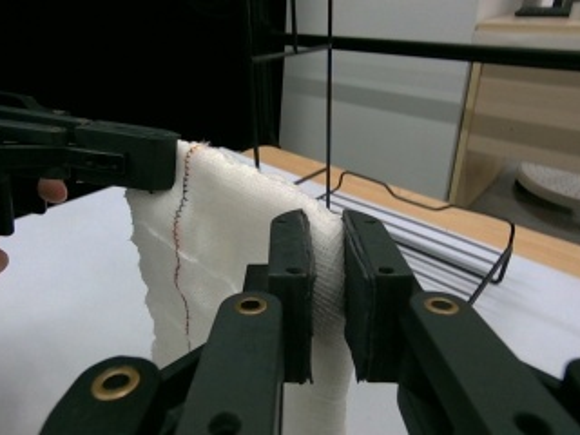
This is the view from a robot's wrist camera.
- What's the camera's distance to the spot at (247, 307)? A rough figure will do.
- 0.07 m
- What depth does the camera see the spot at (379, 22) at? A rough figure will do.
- 1.44 m
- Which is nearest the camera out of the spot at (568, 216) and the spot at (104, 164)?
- the spot at (104, 164)
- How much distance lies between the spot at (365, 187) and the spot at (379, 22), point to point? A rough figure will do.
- 1.11 m
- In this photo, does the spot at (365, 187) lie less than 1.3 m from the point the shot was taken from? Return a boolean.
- true
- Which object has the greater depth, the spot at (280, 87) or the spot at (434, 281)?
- the spot at (280, 87)
